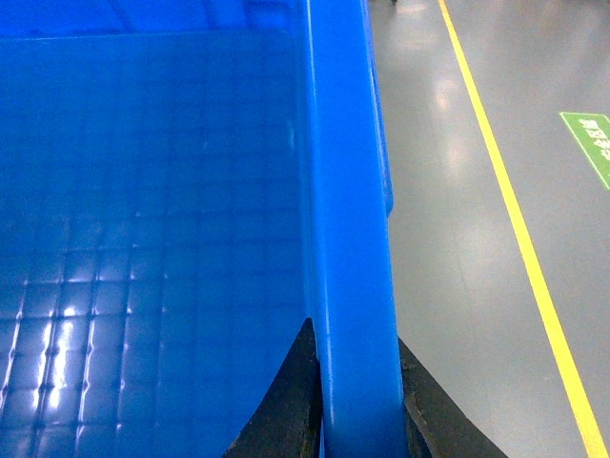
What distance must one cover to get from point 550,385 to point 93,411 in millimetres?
1360

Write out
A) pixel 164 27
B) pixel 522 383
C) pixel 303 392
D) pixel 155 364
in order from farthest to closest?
pixel 522 383
pixel 164 27
pixel 155 364
pixel 303 392

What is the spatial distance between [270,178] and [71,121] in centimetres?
14.3

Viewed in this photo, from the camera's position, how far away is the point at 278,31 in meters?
0.295

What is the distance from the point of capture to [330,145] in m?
0.085

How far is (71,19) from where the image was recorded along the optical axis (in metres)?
0.289

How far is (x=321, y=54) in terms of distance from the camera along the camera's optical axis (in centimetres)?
8.8

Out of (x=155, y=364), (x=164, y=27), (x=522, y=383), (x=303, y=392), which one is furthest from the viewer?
(x=522, y=383)

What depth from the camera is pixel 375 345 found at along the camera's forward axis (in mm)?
73

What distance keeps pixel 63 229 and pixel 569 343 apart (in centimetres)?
148.5

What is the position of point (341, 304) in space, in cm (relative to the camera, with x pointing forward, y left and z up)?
(7.9, -0.6, -1.4)

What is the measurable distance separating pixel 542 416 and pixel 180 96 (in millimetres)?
1347

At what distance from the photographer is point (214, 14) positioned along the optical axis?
0.951 feet

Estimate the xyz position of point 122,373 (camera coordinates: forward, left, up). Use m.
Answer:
(0.223, 0.111, -0.080)

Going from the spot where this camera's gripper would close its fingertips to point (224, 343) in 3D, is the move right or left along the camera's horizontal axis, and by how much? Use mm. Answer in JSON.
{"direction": "left", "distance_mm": 60}

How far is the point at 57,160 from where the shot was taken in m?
0.256

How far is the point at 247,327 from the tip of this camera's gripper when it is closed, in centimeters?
14.4

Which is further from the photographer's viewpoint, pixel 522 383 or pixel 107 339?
pixel 522 383

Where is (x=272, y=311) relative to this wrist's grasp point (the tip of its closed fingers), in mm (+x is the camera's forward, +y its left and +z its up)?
(143, 34, -25)

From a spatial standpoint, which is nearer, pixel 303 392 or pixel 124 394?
pixel 303 392

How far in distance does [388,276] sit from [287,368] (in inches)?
1.10

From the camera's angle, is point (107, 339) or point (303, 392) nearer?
point (303, 392)

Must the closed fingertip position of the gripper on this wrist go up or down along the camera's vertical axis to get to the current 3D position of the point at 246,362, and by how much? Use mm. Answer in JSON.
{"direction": "down", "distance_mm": 54}

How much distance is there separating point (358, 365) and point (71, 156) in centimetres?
26.1

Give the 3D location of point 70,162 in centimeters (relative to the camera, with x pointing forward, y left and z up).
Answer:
(25.4, 16.1, 5.0)

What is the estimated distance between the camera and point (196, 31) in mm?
291

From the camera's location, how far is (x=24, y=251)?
242mm
